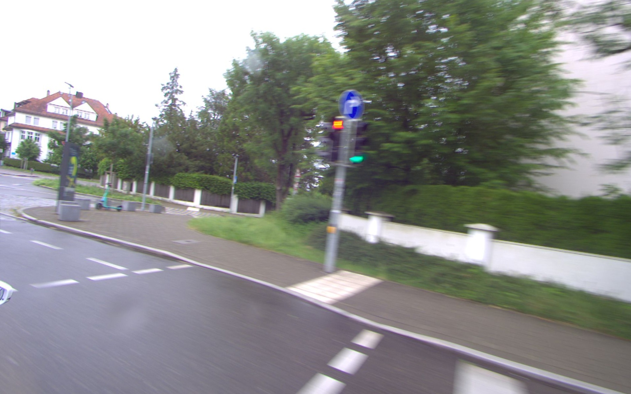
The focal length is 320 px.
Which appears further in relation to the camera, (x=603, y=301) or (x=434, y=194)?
(x=434, y=194)

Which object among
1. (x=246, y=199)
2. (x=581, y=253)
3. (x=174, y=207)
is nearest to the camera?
(x=581, y=253)

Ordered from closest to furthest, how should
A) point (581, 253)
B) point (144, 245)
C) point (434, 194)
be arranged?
point (581, 253), point (144, 245), point (434, 194)

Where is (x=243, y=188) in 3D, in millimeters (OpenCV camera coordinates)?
(-6632, -1520, 29273)

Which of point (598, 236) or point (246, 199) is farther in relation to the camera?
point (246, 199)

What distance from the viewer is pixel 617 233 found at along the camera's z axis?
5953 mm

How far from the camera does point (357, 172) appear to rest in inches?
430

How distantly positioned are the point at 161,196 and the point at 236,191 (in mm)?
7540

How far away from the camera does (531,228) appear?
22.0 feet

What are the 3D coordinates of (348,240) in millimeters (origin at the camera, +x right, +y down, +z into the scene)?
(908, 962, 9322)

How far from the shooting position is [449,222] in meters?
7.84

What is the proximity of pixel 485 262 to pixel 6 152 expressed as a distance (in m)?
91.1

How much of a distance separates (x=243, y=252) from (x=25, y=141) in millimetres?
72389

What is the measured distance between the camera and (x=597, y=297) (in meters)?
5.68

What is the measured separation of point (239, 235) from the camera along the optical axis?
31.4 feet

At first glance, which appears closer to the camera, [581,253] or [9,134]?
[581,253]

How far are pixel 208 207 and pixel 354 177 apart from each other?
22125 mm

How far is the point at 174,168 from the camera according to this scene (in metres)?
29.3

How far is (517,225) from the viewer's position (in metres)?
6.85

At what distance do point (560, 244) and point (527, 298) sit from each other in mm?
1606

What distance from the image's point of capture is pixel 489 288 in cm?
612

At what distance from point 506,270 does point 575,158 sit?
7980 mm

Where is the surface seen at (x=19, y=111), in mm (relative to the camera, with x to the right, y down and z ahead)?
(-59172, -18076, 64560)
